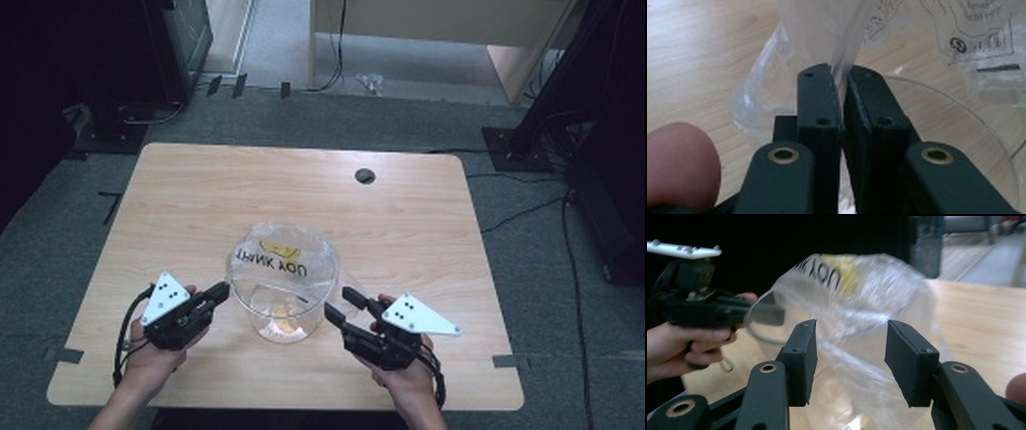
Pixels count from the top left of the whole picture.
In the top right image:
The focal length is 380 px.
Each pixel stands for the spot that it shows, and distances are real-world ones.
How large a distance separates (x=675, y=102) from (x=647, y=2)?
128 mm

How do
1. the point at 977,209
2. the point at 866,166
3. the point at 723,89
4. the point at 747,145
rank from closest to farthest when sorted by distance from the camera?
the point at 977,209 < the point at 866,166 < the point at 747,145 < the point at 723,89

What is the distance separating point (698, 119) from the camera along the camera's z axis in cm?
23.4

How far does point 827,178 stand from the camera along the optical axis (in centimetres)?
7.9

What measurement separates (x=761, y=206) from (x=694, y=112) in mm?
195

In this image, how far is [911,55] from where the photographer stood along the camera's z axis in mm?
314

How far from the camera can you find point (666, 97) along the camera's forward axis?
0.242 meters

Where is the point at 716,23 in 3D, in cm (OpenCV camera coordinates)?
(-10.2, -7.1, 30.4)

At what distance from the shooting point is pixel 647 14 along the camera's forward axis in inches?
11.77

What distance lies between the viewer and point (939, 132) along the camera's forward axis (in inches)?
10.23

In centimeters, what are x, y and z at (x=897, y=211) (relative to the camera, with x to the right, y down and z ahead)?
(1.3, 2.2, 8.4)

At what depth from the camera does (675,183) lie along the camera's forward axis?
65mm

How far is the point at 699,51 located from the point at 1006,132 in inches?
9.06

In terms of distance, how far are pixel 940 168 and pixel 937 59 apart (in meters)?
0.259

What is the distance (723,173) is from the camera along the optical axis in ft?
0.692

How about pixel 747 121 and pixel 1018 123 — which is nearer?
pixel 747 121

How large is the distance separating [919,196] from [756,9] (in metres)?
0.293

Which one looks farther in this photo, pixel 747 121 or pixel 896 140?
pixel 747 121

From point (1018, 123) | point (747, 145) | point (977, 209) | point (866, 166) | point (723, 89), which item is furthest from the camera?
point (1018, 123)

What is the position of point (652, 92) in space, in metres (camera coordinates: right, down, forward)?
(-0.124, -0.010, 0.243)

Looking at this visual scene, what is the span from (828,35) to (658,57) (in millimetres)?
182

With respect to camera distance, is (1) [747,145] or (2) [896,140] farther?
(1) [747,145]

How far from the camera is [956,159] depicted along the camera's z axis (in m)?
0.073
